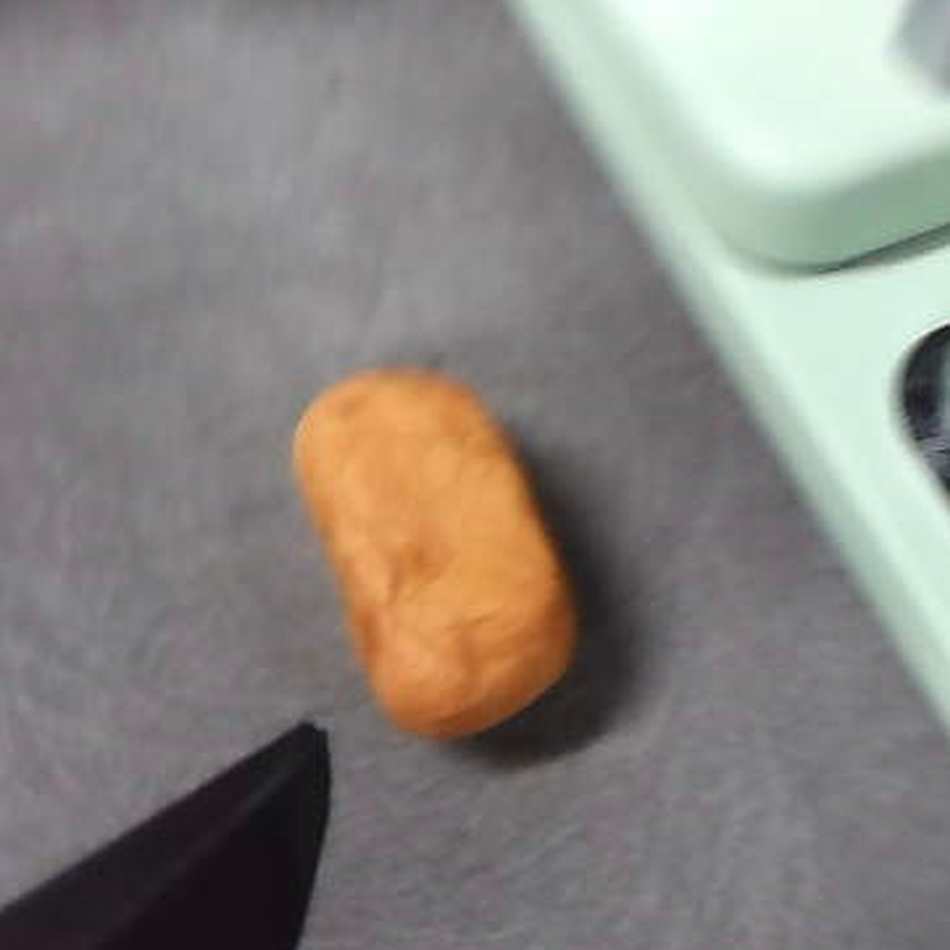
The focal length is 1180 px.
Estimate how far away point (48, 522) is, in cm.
29.9
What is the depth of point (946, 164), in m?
0.271
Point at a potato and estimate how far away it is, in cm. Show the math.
Pixel: (414, 490)
Endpoints: (341, 584), (534, 507)
Size in pixels = sqrt((534 - 341)**2 + (584 - 507)**2) = 208 px
Real size ~ 4.5 cm
Depth = focal length * real size / size in pixels = 1180 * 4.5 / 208 = 25.5 cm
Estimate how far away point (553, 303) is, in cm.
34.3
